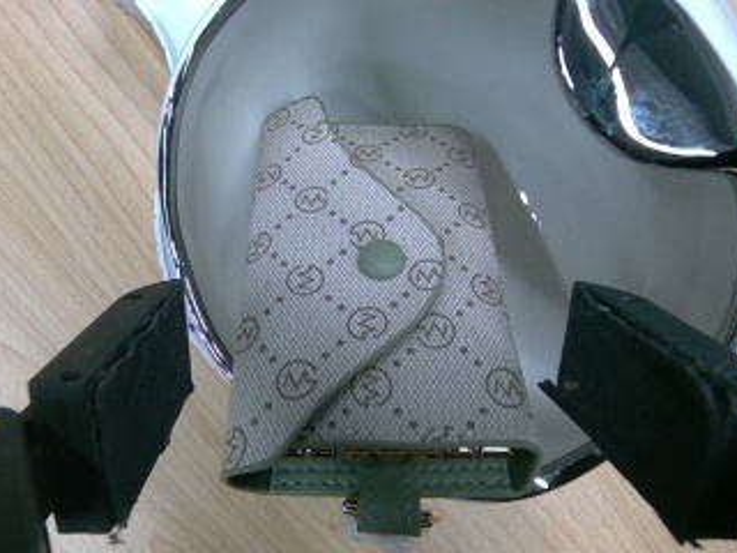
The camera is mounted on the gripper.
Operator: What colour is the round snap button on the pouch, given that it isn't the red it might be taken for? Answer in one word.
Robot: Green
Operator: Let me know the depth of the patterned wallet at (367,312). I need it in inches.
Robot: ~4.2 inches
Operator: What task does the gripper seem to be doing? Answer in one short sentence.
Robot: It seems to be picking up a patterned pouch from a round dish or placing it there.
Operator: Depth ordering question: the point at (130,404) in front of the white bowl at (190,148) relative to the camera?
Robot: Yes
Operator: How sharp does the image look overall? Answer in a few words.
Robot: Slightly soft and grainy
